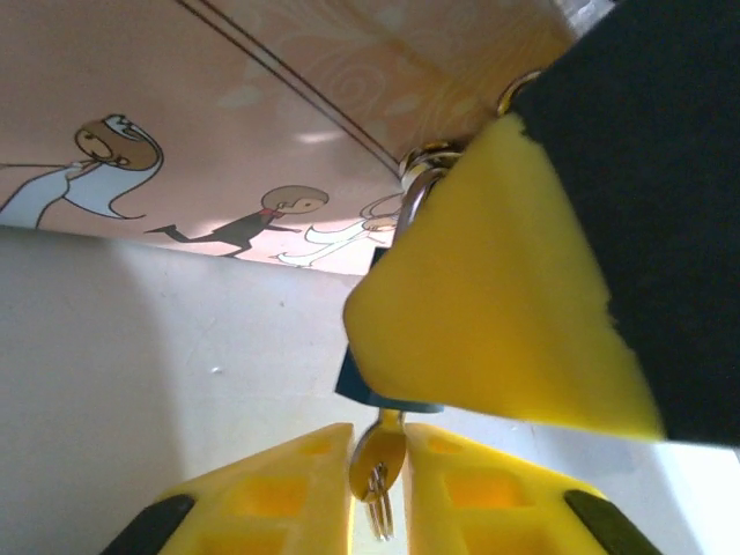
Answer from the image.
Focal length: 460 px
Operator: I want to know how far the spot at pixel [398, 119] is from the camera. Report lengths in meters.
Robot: 0.066
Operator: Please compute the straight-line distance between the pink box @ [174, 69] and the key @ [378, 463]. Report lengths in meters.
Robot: 0.074
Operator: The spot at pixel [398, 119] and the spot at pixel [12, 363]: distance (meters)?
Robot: 0.073
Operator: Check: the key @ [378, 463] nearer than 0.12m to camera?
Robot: Yes
